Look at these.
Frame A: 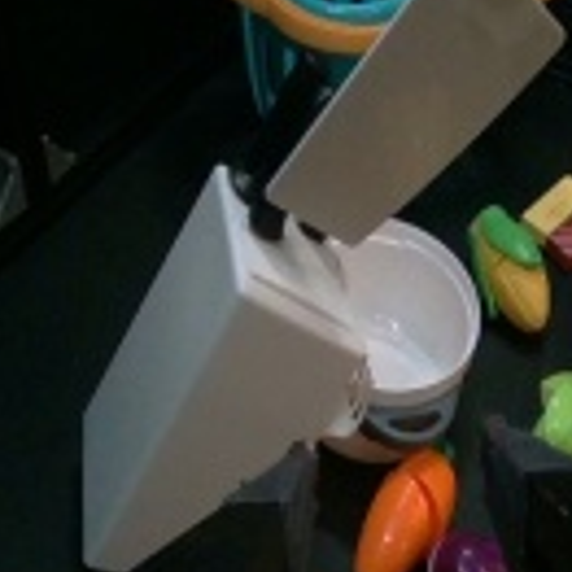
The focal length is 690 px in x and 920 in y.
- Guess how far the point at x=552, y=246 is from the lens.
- Around 52.2 centimeters.
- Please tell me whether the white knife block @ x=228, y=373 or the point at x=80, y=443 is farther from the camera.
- The point at x=80, y=443.
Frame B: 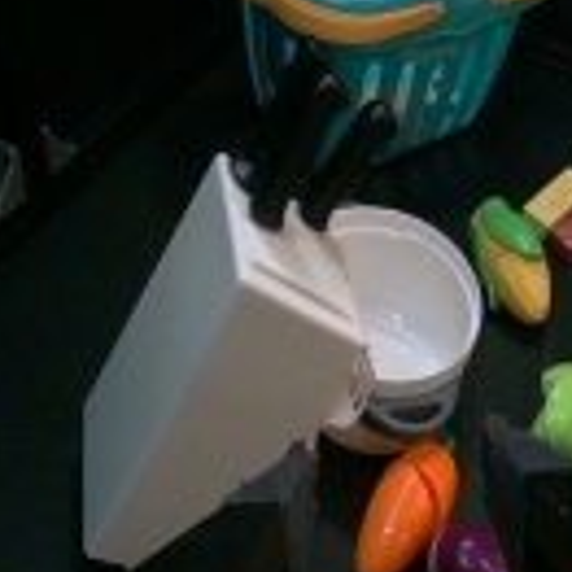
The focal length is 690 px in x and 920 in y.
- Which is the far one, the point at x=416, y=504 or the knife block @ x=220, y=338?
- The point at x=416, y=504.
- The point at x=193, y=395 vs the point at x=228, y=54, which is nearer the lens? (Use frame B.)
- The point at x=193, y=395.
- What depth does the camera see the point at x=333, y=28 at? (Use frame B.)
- Around 44.6 centimeters.
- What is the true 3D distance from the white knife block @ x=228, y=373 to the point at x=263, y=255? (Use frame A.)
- Around 3.9 centimeters.
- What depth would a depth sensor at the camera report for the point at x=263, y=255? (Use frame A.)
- Around 29.0 centimeters.
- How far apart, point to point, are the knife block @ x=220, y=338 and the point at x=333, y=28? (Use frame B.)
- Around 22.3 centimeters.
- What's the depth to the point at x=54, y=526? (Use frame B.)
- Around 37.0 centimeters.
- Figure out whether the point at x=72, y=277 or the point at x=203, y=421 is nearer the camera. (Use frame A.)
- The point at x=203, y=421.
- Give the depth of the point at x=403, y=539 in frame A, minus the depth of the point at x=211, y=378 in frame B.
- 5.1 centimeters.
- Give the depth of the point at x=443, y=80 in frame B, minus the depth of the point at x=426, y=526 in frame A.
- 19.7 centimeters.
